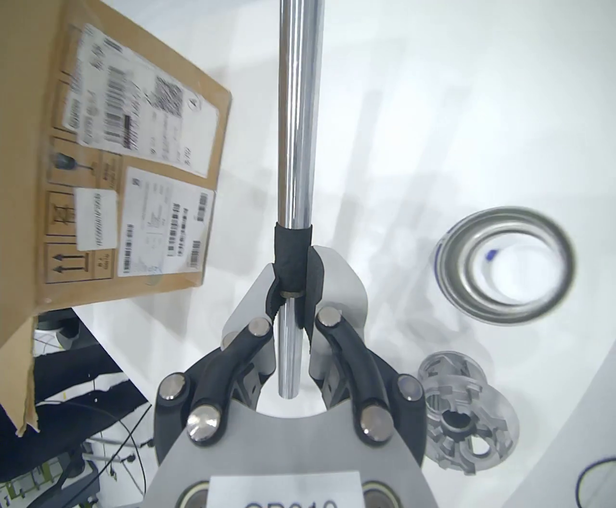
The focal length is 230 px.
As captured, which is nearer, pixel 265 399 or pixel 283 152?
pixel 283 152

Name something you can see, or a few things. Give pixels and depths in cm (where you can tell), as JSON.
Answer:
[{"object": "metal rod", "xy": [299, 120], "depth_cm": 8.4}, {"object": "metal ring", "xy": [510, 312]}]

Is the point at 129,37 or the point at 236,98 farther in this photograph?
the point at 236,98

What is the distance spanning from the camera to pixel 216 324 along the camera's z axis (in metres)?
0.293

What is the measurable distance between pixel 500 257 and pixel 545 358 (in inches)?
2.83

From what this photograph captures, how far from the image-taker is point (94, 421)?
712 millimetres

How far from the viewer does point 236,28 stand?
0.824 feet

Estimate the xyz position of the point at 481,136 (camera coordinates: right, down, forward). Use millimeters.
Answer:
(129, -85, 156)

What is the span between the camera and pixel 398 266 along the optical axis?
185 millimetres

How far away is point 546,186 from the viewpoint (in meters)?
0.139

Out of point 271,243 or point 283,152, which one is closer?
point 283,152

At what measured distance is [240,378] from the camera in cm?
7.2

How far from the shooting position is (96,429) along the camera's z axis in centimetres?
71.7

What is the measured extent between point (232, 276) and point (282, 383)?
0.159 meters

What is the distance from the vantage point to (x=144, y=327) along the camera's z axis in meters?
0.379

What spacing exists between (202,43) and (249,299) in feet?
1.183

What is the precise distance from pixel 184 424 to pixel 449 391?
133 mm

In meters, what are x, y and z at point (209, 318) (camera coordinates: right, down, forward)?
(-0.120, 0.084, 0.299)
